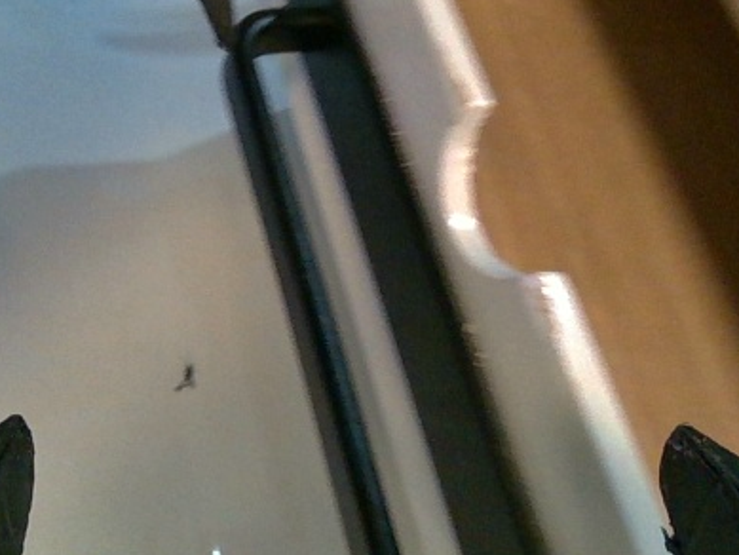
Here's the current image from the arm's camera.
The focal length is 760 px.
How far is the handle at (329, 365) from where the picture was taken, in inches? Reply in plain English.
The z-distance from the camera to the handle at (329, 365) is 6.6 in.
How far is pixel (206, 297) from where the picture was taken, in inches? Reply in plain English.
The z-distance from the camera to pixel (206, 297) is 13.6 in.
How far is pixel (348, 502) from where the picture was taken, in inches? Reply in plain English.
The z-distance from the camera to pixel (348, 502) is 6.3 in.
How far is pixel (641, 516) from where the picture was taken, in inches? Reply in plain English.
The z-distance from the camera to pixel (641, 516) is 5.5 in.
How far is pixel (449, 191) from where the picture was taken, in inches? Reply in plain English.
The z-distance from the camera to pixel (449, 191) is 6.9 in.
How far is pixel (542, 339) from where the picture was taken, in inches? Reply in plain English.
The z-distance from the camera to pixel (542, 339) is 6.1 in.
